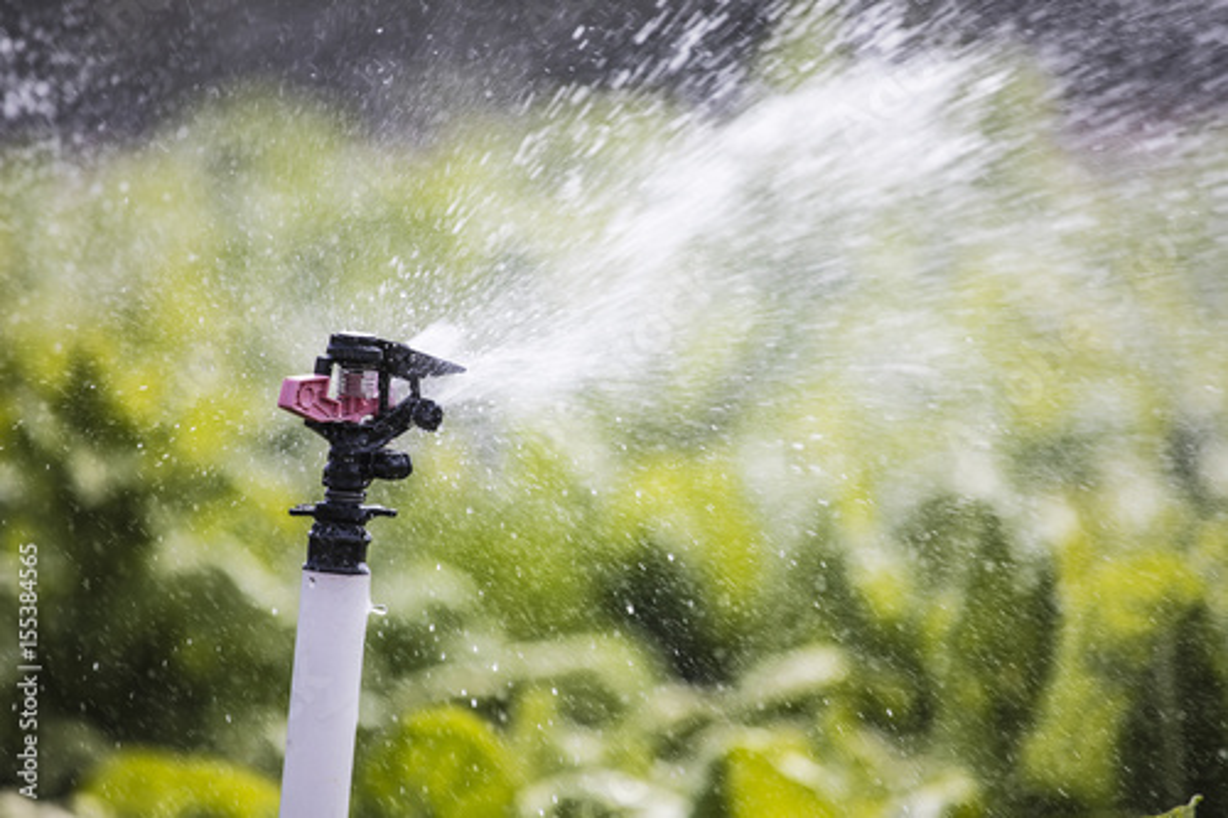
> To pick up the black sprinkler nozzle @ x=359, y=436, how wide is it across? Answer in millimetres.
80 mm.
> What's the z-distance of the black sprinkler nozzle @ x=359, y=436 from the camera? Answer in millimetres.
866 mm.
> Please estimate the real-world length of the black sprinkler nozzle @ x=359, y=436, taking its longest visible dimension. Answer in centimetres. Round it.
12 cm.
